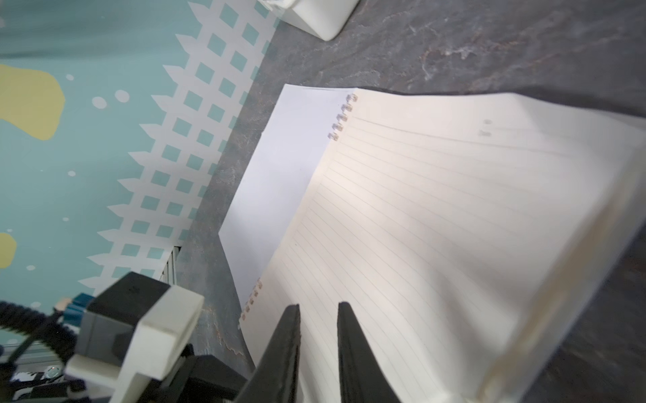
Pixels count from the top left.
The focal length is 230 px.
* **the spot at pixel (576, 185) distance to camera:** 0.102 m
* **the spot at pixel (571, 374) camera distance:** 0.089 m
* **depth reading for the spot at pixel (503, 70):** 0.139 m
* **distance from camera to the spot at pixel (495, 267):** 0.115 m
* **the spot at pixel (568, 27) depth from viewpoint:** 0.122 m
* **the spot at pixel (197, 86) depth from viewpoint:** 0.484 m
